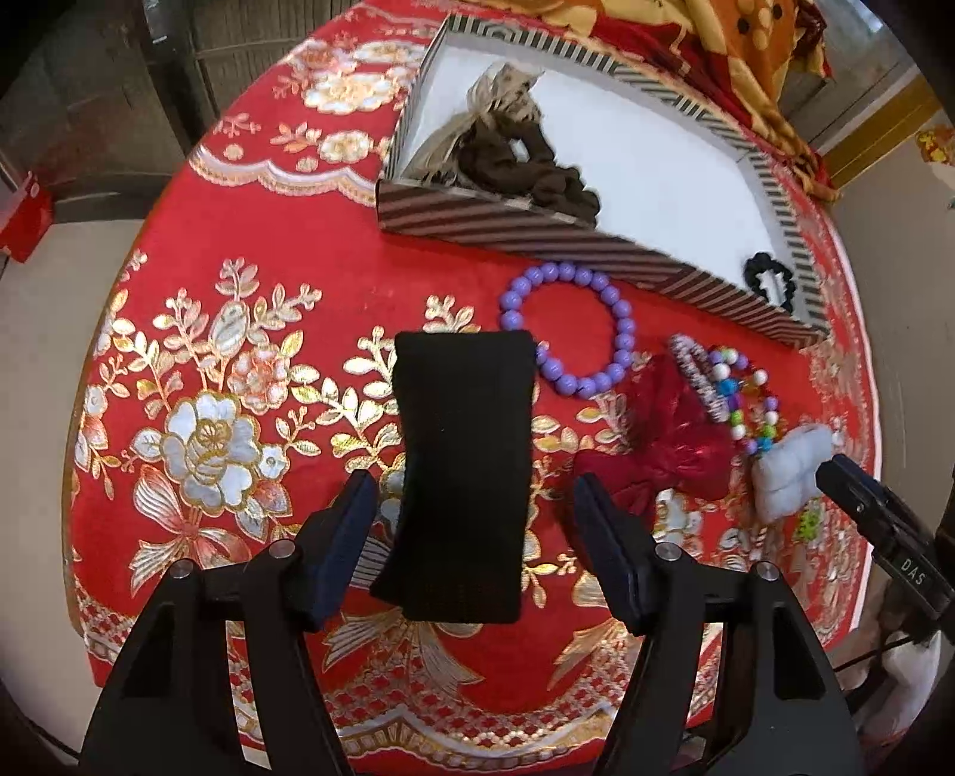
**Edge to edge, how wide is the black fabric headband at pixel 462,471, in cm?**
4.2 cm

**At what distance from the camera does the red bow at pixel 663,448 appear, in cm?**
14.6 cm

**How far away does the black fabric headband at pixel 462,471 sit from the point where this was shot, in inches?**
4.6 in

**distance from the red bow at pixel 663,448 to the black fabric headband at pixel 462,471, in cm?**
9.2 cm

